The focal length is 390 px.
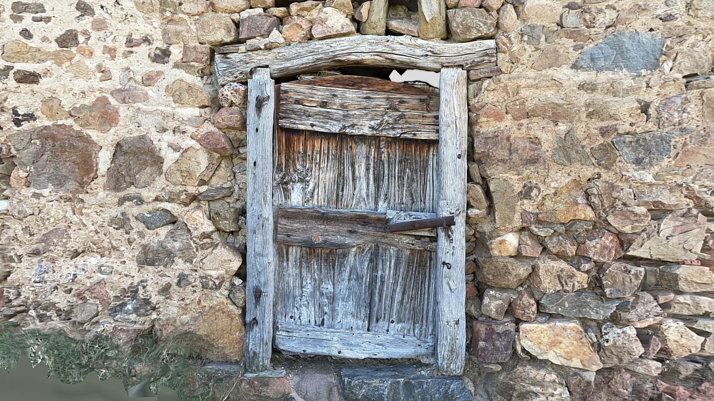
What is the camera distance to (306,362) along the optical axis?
7.52 feet

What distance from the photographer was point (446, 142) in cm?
207

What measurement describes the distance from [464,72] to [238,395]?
2133 millimetres

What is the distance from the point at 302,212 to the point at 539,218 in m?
1.26

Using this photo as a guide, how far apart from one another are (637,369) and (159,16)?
3.06 m

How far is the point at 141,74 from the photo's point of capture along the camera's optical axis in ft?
6.97

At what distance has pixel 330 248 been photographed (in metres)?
2.23

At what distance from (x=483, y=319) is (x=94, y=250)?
2.13 meters

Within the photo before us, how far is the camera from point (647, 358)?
73.0 inches

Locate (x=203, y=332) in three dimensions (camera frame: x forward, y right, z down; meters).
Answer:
(2.15, -0.85, 0.73)

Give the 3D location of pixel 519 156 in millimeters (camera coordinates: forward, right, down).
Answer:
(1996, 840, -226)

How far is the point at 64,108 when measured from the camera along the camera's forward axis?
6.70 feet

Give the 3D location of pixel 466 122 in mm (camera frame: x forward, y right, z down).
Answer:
(2059, 583, -415)

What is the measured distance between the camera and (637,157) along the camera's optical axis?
1858 millimetres

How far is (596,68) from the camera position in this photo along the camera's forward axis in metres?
1.91

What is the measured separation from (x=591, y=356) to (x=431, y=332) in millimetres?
780

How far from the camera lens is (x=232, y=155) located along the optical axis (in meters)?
2.22

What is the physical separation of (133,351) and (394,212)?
1.58 metres
